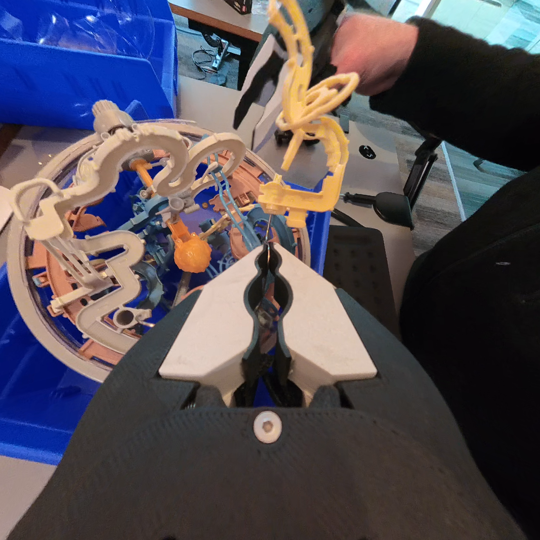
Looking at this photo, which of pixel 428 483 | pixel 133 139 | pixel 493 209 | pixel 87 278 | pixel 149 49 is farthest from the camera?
pixel 149 49

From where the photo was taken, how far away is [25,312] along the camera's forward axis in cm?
13.9

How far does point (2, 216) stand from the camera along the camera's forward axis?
25.2 cm

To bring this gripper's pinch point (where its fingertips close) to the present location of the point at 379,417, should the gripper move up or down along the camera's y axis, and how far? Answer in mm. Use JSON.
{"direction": "down", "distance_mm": 51}

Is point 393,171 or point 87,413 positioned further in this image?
point 393,171

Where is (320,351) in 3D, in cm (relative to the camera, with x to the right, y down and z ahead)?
(1.6, 2.5, 7.0)

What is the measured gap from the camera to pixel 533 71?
252mm

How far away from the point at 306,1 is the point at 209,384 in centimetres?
33.4

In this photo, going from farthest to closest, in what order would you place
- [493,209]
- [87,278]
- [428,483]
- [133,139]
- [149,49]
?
[149,49]
[493,209]
[87,278]
[133,139]
[428,483]

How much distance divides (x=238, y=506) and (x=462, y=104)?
0.42m

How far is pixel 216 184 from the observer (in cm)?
17.4

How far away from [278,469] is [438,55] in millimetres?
393

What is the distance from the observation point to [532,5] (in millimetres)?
2662

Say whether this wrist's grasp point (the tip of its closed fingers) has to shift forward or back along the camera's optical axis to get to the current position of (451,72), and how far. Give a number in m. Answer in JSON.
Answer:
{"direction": "forward", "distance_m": 0.108}

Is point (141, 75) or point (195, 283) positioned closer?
point (195, 283)

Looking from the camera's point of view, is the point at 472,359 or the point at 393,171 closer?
the point at 472,359

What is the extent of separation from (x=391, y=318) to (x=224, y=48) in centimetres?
272.1

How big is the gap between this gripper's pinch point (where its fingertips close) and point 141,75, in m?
0.28

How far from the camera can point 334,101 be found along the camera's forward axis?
0.10m

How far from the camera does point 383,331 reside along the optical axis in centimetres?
7.6

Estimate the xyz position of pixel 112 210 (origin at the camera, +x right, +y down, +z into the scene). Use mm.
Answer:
(-142, -54, 204)

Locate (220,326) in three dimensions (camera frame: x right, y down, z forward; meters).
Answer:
(-0.017, 0.020, 0.078)

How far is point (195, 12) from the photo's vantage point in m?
1.06

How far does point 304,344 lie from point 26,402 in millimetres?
222

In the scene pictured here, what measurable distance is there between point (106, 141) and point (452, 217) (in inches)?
95.15

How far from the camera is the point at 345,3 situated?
20.5cm

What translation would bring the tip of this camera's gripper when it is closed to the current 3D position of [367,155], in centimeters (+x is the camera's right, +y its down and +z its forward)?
(18.0, -19.6, 26.8)
